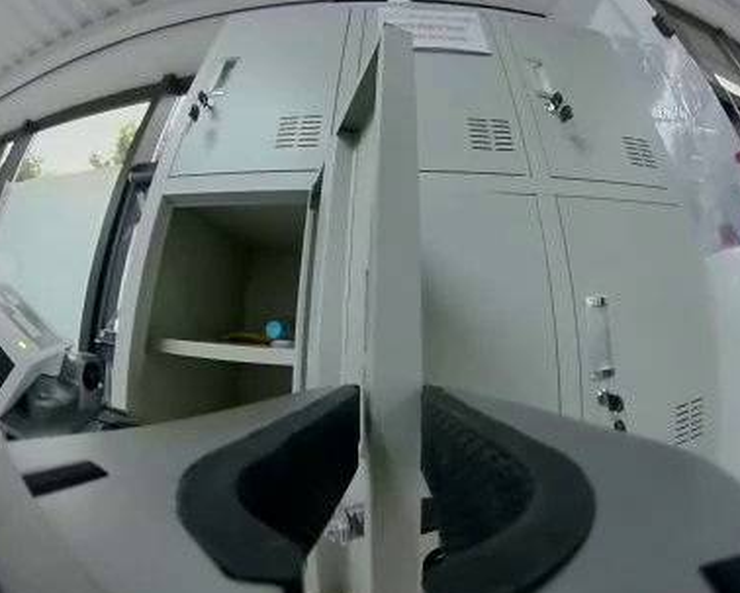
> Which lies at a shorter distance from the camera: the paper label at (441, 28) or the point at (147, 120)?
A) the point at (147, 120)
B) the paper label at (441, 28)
B) the paper label at (441, 28)
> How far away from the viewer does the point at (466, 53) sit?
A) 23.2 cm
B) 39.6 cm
B) 39.6 cm
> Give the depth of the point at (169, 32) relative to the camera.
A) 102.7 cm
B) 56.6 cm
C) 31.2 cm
A) 102.7 cm
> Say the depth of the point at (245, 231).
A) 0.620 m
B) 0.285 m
A) 0.620 m
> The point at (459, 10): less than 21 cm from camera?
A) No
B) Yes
A) No
